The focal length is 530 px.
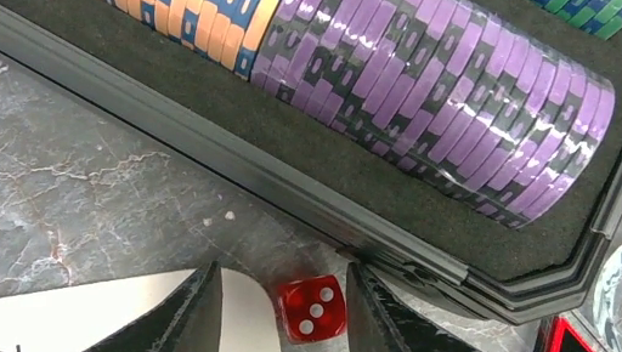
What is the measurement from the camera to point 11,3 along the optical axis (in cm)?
11.3

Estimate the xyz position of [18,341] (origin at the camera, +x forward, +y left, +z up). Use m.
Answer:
(0.146, 0.085, -0.048)

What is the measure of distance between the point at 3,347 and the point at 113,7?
10.2 centimetres

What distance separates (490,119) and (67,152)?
0.404 feet

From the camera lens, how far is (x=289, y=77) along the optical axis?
0.11 m

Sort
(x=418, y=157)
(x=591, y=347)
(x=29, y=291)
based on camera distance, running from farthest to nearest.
(x=591, y=347)
(x=29, y=291)
(x=418, y=157)

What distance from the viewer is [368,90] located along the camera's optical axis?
0.11 m

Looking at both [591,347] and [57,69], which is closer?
[57,69]

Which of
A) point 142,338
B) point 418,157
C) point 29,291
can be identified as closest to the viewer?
point 142,338

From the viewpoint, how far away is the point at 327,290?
149mm

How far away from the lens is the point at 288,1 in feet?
0.34

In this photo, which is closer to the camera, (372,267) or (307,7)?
(307,7)

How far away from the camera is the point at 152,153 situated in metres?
0.16

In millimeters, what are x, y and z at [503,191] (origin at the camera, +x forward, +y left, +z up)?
(109, -39, -3)

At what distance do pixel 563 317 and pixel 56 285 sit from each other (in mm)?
159

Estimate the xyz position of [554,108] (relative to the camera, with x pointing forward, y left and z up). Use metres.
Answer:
(0.104, -0.047, 0.013)

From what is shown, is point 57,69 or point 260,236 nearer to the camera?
point 57,69

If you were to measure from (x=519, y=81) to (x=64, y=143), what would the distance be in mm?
129

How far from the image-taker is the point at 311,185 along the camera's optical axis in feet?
0.37

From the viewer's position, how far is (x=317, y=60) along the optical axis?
0.346ft

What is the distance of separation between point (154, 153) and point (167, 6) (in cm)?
6.4

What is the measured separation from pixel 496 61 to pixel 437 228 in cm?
3.6

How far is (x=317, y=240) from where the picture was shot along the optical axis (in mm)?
166
